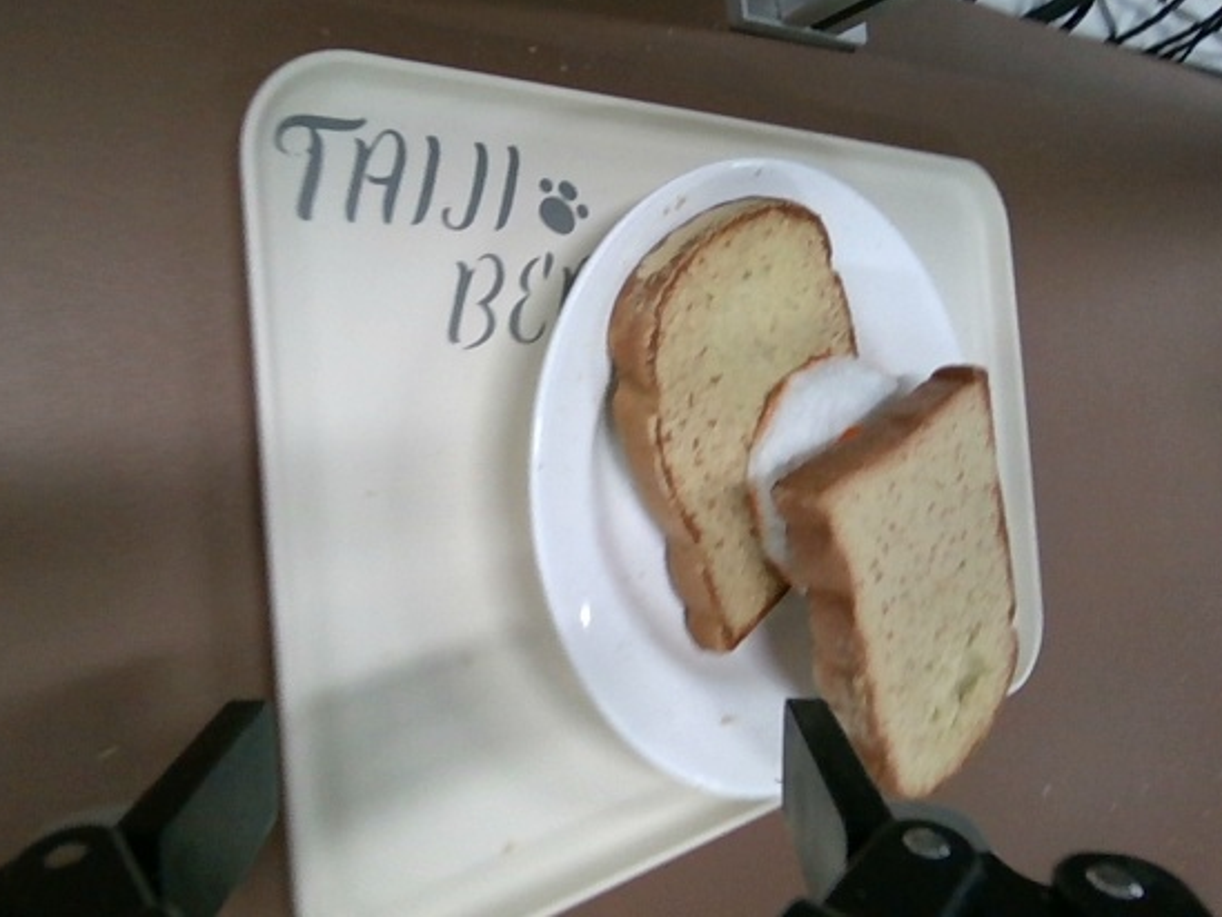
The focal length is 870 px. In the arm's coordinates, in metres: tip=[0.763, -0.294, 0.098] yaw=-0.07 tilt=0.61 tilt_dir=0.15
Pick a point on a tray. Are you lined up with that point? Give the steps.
Tray: pixel (392, 519)
Going straight down, the gripper lands at: (343, 617)
Error right in the image: about 0.016 m
Error up in the image: about 0.027 m
Image right, in the arm's axes = (cos(yaw), sin(yaw)) = (cos(-0.07), sin(-0.07)) = (0.998, -0.070)
Image up, in the arm's axes = (-sin(yaw), cos(yaw)) = (0.070, 0.998)
Move = error right * image right + error up * image up = 0.016 * (0.998, -0.070) + 0.027 * (0.070, 0.998) = (0.018, 0.026) m
New position = tip + move = (0.763, -0.294) + (0.018, 0.026) = (0.781, -0.268) m
Distance to move = sqrt(0.018^2 + 0.026^2) = 0.032 m
Lined up (within 0.02 m)? 0.032 >= 0.02, so no
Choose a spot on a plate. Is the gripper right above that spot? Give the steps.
Plate: pixel (613, 608)
Going straight down, the gripper lands at: (343, 617)
Error right in the image: about 0.090 m
Error up in the image: about -0.007 m
Image right, in the arm's axes = (cos(yaw), sin(yaw)) = (cos(-0.07), sin(-0.07)) = (0.998, -0.070)
Image up, in the arm's axes = (-sin(yaw), cos(yaw)) = (0.070, 0.998)
Move = error right * image right + error up * image up = 0.090 * (0.998, -0.070) + (-0.007) * (0.070, 0.998) = (0.089, -0.013) m
New position = tip + move = (0.763, -0.294) + (0.089, -0.013) = (0.852, -0.307) m
Distance to move = sqrt(0.089^2 + (-0.013)^2) = 0.090 m
Lined up (within 0.02 m)? 0.090 >= 0.02, so no
